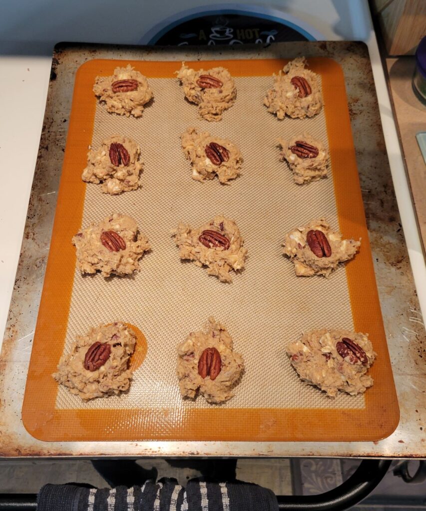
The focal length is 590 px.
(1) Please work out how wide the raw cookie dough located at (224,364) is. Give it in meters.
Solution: Around 0.056 meters
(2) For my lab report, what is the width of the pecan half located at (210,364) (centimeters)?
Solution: Around 2.0 centimeters
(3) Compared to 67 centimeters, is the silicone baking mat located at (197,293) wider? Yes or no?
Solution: No
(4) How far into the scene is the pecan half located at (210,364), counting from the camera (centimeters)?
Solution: Around 49.9 centimeters
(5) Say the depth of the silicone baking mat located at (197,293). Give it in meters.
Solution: Around 0.544 meters
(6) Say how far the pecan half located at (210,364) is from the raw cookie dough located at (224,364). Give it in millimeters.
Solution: Around 13 millimeters
